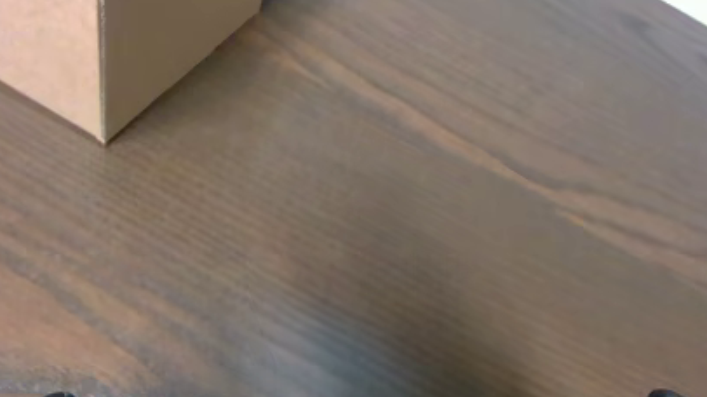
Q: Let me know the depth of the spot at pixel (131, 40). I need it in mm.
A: Approximately 219 millimetres.
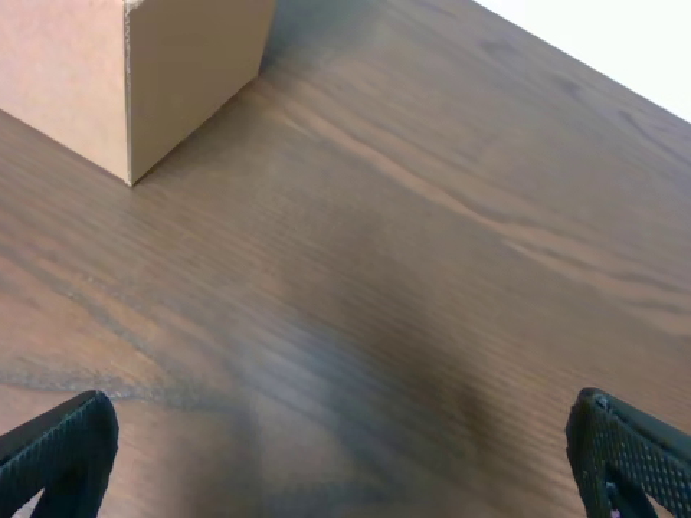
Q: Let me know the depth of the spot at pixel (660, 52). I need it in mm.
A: Approximately 507 millimetres.
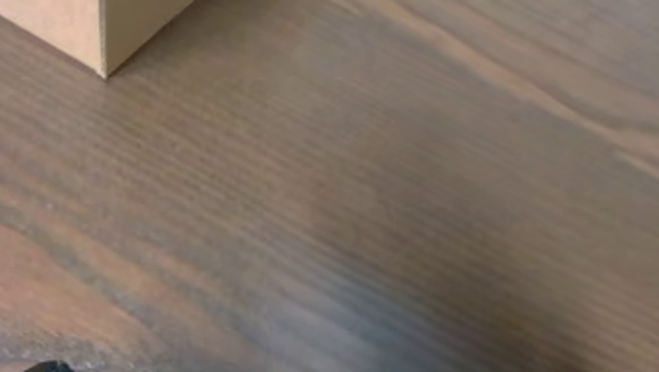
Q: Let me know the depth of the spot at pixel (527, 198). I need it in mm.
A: Approximately 272 millimetres.
